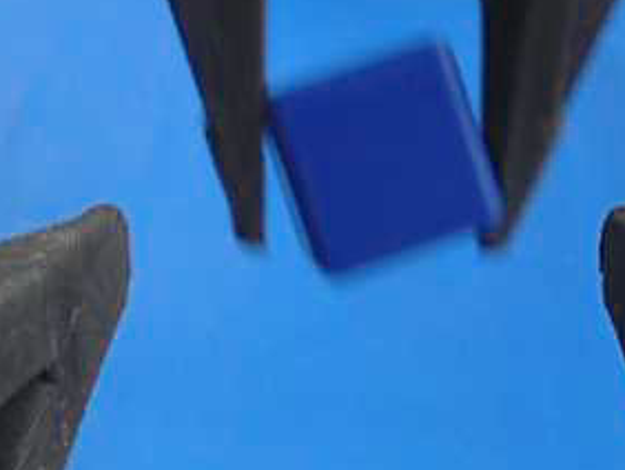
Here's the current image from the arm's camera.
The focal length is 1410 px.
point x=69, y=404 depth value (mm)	148
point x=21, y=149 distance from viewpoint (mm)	519
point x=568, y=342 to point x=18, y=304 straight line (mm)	354
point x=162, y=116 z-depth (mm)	530
